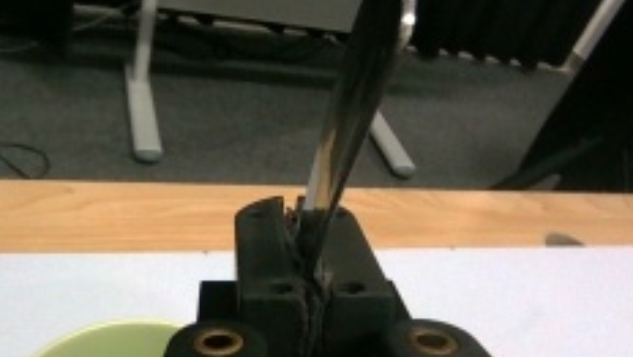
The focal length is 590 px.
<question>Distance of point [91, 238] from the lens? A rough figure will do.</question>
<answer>39 cm</answer>
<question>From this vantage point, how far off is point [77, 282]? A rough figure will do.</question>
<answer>33 cm</answer>
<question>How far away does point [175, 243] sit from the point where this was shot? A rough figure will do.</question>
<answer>41 cm</answer>
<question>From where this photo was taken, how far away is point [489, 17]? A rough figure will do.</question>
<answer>256 cm</answer>
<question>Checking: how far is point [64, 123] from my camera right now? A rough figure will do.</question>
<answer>147 cm</answer>
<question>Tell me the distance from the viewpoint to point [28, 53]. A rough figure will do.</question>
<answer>168 cm</answer>
